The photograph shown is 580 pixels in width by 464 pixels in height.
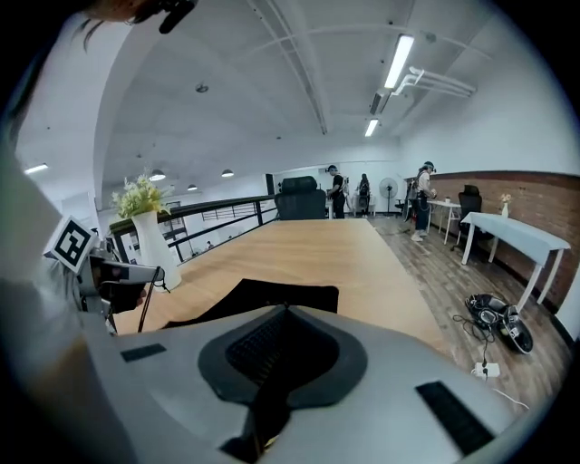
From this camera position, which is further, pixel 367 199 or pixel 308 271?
pixel 367 199

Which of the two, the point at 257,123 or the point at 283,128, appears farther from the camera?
the point at 283,128

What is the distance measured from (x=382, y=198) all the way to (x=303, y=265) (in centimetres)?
568.0

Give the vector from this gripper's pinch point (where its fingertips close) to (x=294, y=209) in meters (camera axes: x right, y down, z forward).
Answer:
(0.047, -0.321, 1.198)

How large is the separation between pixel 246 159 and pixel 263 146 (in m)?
0.917

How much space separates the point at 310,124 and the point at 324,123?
20.89 inches

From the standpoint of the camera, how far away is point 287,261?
450 mm

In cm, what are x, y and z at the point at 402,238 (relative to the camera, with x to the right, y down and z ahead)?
(230.7, 2.5, 233.3)

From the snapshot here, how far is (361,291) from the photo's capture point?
0.874ft

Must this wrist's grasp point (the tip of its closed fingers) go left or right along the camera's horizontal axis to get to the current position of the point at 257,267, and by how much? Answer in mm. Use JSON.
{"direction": "left", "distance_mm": 96}

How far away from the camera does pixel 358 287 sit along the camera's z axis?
11.00 inches

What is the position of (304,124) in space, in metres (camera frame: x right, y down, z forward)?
(0.520, -3.912, 3.931)

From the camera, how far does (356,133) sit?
13.667ft

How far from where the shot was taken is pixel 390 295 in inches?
9.21

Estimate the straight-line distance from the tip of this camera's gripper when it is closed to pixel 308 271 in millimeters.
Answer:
280

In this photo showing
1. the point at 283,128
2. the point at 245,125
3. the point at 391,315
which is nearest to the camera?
the point at 391,315

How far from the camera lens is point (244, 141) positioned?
15.175 feet

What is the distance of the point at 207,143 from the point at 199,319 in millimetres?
5906

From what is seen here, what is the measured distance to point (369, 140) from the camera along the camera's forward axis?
4098mm

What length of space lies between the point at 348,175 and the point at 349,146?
1.141 m

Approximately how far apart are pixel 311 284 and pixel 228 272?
267 mm

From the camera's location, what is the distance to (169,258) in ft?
1.096

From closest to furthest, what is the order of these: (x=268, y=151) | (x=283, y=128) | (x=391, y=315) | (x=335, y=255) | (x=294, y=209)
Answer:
1. (x=391, y=315)
2. (x=335, y=255)
3. (x=294, y=209)
4. (x=283, y=128)
5. (x=268, y=151)

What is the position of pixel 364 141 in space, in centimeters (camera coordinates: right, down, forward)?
(282.8, -362.2, 417.2)

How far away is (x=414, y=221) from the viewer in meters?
3.263

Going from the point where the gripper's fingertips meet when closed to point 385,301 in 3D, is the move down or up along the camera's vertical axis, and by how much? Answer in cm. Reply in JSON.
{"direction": "down", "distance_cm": 7.3}

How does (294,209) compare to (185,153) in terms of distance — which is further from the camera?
(185,153)
